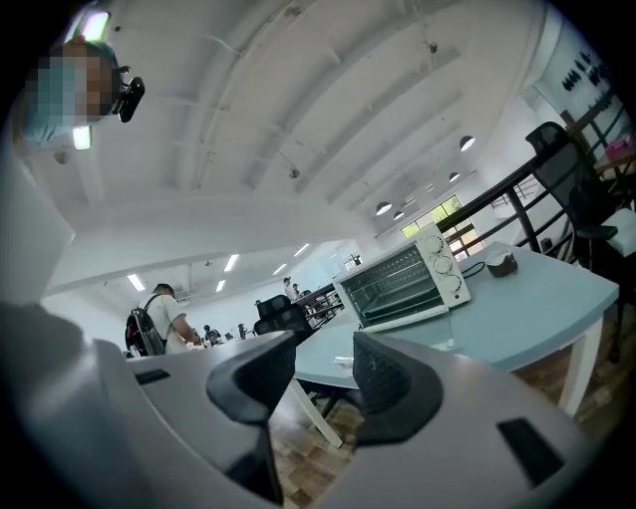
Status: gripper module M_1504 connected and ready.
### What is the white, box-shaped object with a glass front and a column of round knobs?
It is a toaster oven.

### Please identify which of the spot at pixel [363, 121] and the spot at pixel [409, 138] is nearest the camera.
the spot at pixel [363, 121]

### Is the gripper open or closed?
Open

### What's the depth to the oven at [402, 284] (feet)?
2.3 ft

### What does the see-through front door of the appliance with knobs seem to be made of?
It seems to be made of glass.

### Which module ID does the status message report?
M_1504

